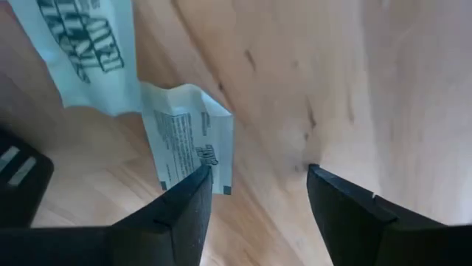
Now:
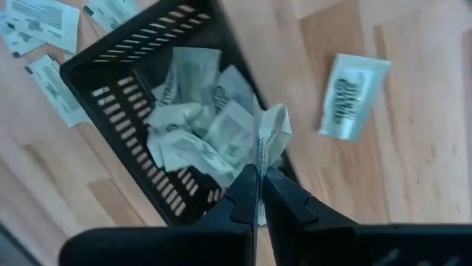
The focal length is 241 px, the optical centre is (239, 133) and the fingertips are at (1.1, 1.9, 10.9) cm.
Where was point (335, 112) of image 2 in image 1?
[70, 55]
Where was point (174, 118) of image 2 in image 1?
out of view
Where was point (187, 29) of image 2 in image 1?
out of view
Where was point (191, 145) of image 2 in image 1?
out of view
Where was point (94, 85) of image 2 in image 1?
out of view
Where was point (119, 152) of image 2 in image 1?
out of view
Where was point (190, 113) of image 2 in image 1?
out of view
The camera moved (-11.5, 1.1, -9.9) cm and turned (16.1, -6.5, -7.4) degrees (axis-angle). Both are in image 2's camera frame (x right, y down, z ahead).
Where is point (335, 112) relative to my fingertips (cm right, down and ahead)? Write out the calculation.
In image 1: (70, 55)
Lens distortion: small
Without the rotation = (70, 55) rotated by (-16.1, 6.5, 7.4) degrees = (122, 111)
Disparity in x = 122 - 335 = -213 px
Pixels from centre = 122 - 239 = -117 px
Depth = (focal length * move right - pixels from centre * move ahead) / disparity = (241 * (-11.5) - (-117) * (-9.9)) / (-213) = (-2771.5 - 1158.3) / (-213) = -3929.8 / (-213) = 18.4 cm
Right of the camera = (x - centre x) * depth / focal length = (335 - 239) * 18.4 / 241 = 7.3 cm
Down from the camera = (y - centre y) * depth / focal length = (112 - 133) * 18.4 / 241 = -1.6 cm
Offset = (right, down, depth) - fingertips = (7.3, -1.6, 18.4) - (1.1, 1.9, 10.9) = (6.2, -3.5, 7.5) cm
Between the fingers? no
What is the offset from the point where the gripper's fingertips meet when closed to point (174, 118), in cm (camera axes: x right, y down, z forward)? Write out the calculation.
In image 1: out of view, so can't triangulate
Estimated depth: about 18.5 cm
Right of the camera = (x - centre x) * depth / focal length = (174 - 239) * 18.5 / 241 = -5.0 cm
Down from the camera = (y - centre y) * depth / focal length = (118 - 133) * 18.5 / 241 = -1.2 cm
Offset = (right, down, depth) - fingertips = (-5.0, -1.2, 18.5) - (1.1, 1.9, 10.9) = (-6.1, -3.1, 7.6) cm
Between the fingers? no
